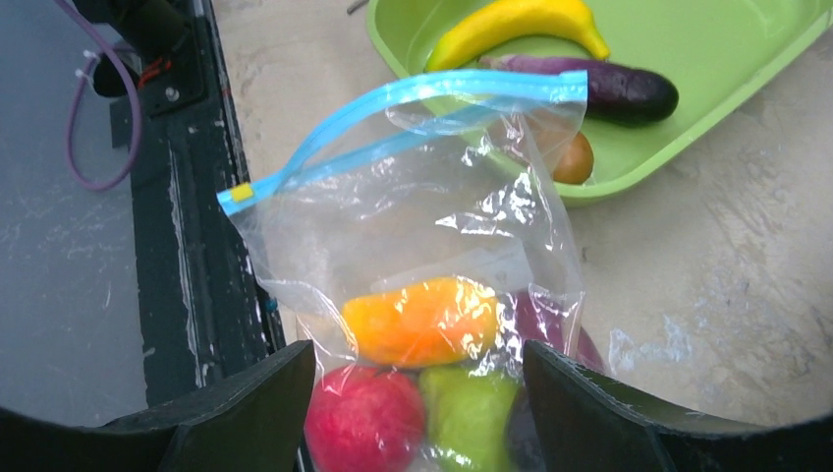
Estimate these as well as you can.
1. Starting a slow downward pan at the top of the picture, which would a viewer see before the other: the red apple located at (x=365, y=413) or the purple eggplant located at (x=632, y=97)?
the purple eggplant
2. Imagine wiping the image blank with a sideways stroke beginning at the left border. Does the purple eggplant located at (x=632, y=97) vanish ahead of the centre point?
no
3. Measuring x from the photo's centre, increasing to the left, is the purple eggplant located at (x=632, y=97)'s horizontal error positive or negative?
negative
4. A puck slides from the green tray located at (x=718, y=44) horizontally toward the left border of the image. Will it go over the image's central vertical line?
yes
